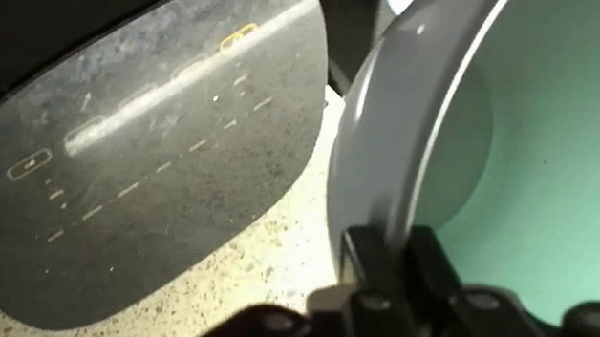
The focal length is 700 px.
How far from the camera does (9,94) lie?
313 millimetres

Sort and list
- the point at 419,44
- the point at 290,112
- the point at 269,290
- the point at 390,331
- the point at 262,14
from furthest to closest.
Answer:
the point at 269,290
the point at 290,112
the point at 262,14
the point at 419,44
the point at 390,331

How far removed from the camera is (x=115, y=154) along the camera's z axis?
388 mm

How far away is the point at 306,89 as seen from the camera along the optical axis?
476mm

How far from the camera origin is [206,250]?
0.54 meters

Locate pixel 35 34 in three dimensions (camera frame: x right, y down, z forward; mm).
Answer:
(-123, -62, 325)

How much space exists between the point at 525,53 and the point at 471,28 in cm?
10.3

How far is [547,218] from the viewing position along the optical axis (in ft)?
0.88

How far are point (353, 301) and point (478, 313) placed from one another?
0.073 ft

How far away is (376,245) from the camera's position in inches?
6.19

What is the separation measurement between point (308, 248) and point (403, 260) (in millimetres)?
447

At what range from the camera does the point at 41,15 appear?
331 mm

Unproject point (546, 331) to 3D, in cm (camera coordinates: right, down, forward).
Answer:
(4.4, 2.9, 12.7)

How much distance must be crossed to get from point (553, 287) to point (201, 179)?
26.3cm

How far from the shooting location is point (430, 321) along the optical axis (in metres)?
0.14

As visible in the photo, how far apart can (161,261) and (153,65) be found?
0.633 feet

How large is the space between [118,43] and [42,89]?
0.04 meters

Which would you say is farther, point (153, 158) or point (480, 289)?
point (153, 158)

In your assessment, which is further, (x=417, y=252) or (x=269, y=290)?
(x=269, y=290)

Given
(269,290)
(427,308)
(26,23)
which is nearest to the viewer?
(427,308)

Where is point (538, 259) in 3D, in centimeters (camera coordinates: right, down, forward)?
(9.0, 3.5, 26.8)

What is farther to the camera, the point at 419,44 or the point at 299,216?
the point at 299,216

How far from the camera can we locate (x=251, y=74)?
0.42 meters
